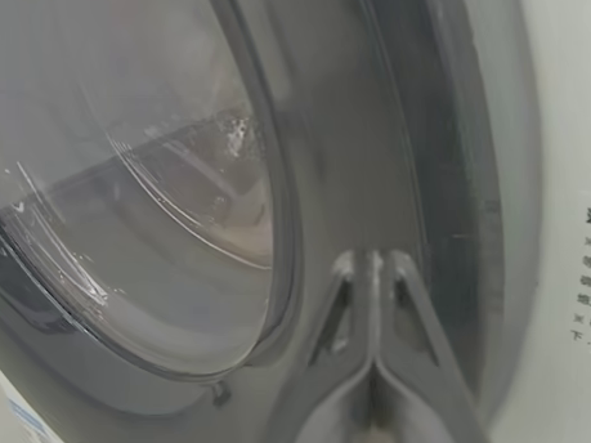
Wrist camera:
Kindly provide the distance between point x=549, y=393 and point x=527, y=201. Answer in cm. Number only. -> 7.6
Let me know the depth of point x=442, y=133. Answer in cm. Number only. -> 15.2
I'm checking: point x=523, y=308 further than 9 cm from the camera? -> yes
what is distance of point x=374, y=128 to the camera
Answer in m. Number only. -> 0.160
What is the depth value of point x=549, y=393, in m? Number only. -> 0.205
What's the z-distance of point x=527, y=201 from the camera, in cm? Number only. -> 17.1
